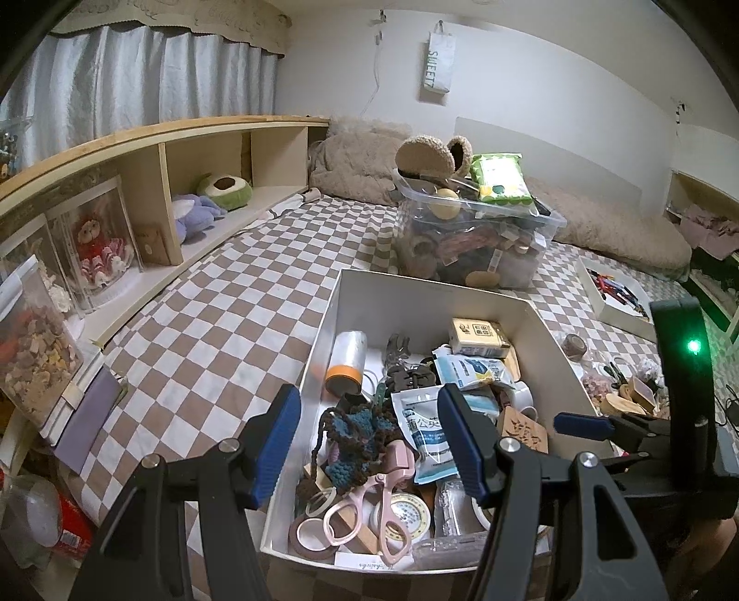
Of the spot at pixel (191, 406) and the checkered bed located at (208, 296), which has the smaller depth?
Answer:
the spot at pixel (191, 406)
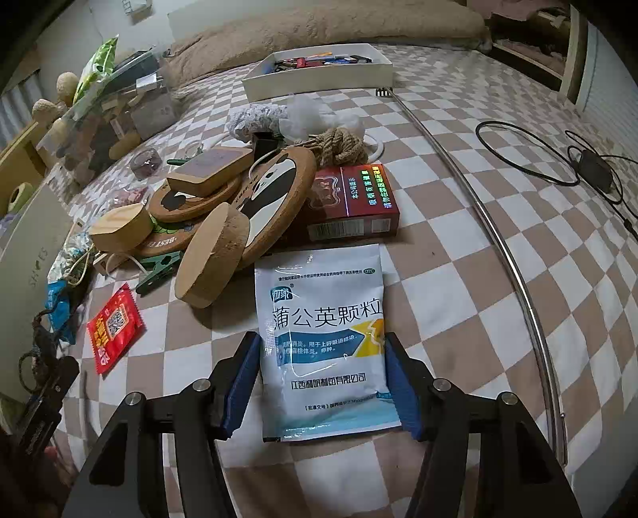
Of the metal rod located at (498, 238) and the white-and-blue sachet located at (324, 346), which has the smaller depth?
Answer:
the white-and-blue sachet
